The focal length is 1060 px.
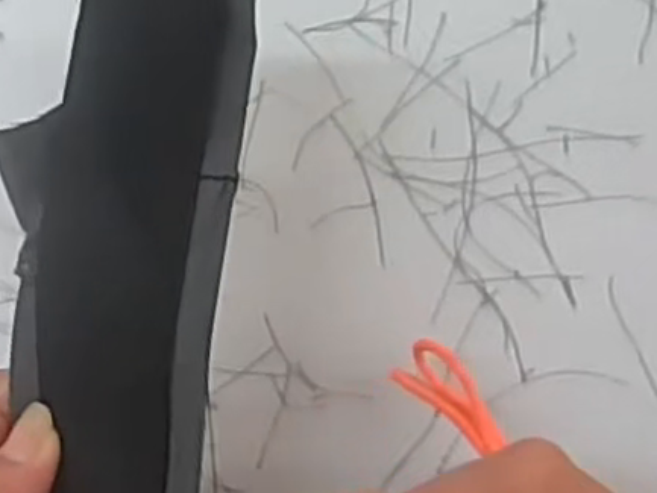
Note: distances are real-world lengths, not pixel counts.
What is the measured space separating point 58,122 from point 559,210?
0.18m

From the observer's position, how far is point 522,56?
360 millimetres

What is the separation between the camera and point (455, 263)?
360mm

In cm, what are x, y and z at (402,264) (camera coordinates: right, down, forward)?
(2.2, 0.7, 35.6)

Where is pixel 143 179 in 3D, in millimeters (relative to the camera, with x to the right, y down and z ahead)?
(-43, -15, 244)

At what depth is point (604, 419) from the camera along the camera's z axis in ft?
1.22

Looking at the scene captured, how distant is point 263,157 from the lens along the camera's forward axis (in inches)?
13.66

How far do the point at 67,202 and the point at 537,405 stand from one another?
0.19 m

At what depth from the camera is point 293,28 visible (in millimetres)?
346

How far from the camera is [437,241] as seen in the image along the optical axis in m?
0.36

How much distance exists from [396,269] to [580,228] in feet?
0.20

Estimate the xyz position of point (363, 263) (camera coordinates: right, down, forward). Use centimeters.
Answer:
(1.0, 0.6, 35.4)

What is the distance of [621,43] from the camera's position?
1.196 feet

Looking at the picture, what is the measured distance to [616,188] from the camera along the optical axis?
367 mm

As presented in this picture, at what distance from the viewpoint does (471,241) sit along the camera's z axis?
0.36m

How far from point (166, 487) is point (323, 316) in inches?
4.97

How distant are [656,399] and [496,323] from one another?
60 millimetres
